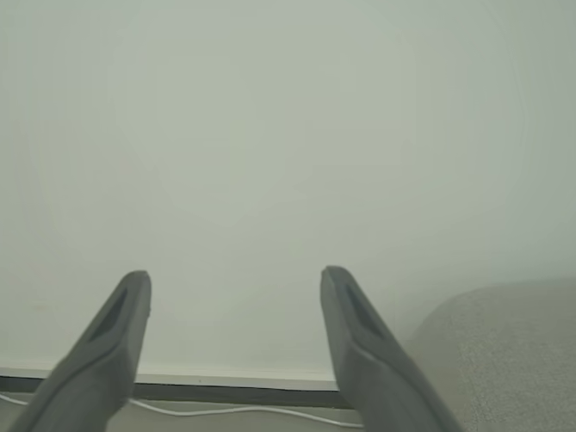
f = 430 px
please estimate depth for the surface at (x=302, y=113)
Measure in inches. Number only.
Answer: 20.7
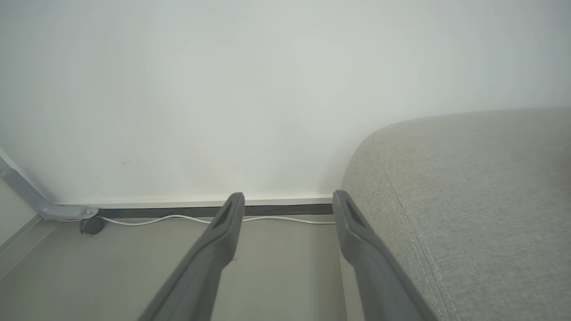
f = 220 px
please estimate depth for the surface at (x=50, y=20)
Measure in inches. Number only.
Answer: 15.6
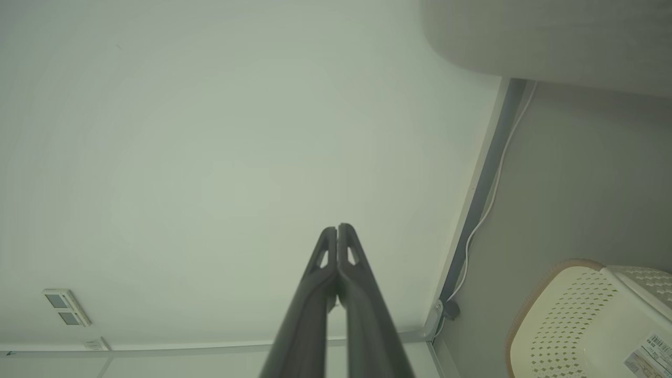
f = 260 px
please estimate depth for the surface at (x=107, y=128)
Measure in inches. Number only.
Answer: 22.9
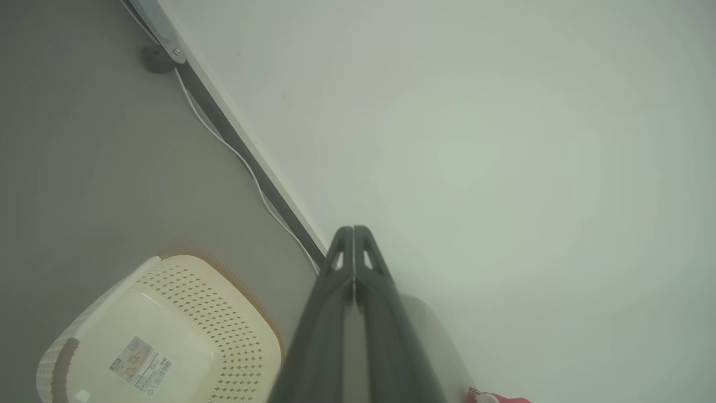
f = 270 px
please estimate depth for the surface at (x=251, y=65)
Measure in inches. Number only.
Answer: 24.1
